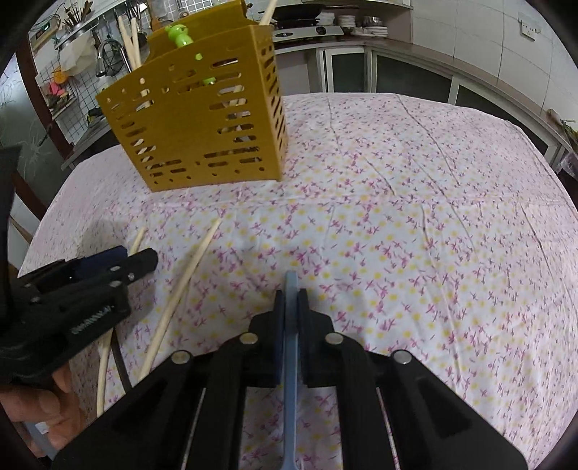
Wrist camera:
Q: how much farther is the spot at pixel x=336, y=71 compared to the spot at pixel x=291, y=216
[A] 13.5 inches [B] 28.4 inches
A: [B] 28.4 inches
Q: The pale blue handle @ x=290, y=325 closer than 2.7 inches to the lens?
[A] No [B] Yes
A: [A] No
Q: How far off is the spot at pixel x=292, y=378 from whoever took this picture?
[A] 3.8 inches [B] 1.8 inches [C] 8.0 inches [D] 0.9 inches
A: [A] 3.8 inches
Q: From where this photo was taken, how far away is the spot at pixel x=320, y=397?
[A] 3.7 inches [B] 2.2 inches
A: [A] 3.7 inches
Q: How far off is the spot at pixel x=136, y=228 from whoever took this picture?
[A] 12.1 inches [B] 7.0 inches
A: [B] 7.0 inches
